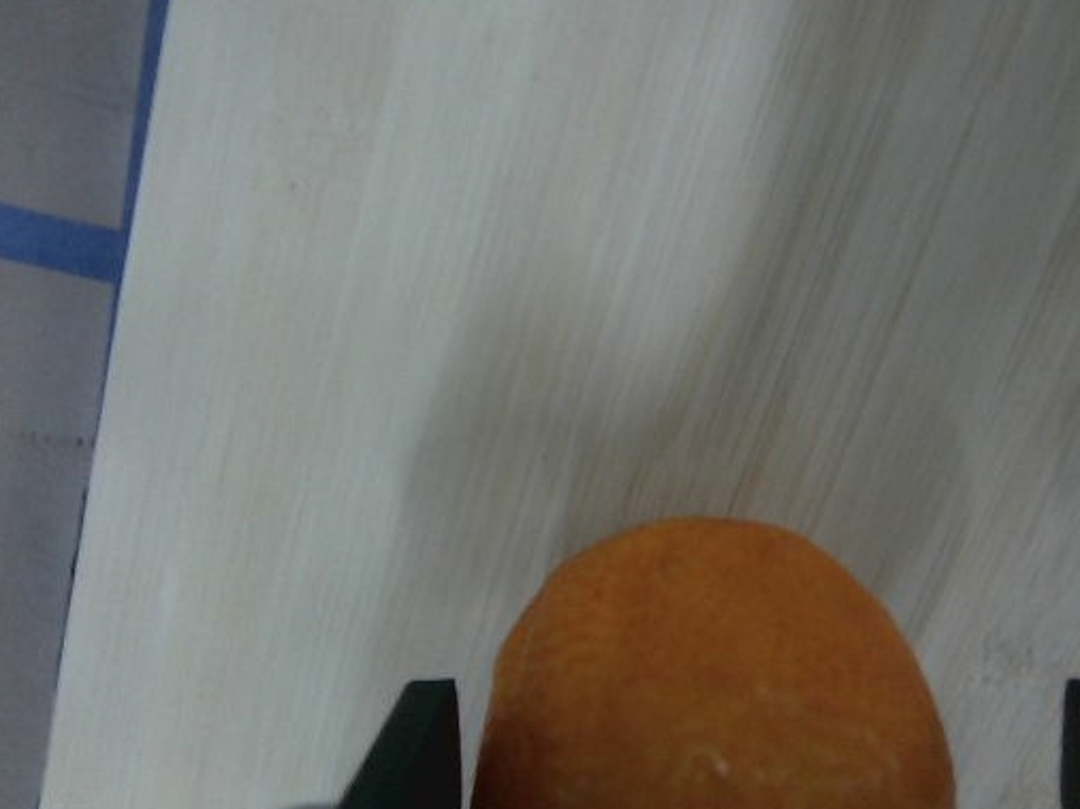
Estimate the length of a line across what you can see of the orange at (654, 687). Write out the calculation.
Physical size ~ 6.3 cm
Opposite edges: (494, 687), (927, 687)
Apparent size = 927 - 494 = 433 px
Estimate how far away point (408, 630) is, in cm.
18.7
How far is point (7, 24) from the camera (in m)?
0.162
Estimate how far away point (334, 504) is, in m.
0.178
